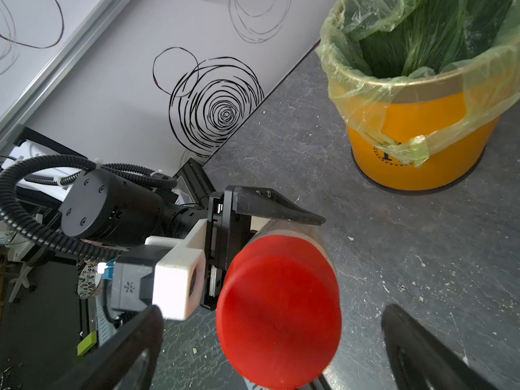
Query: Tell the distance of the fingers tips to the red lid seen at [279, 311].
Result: ~17 millimeters.
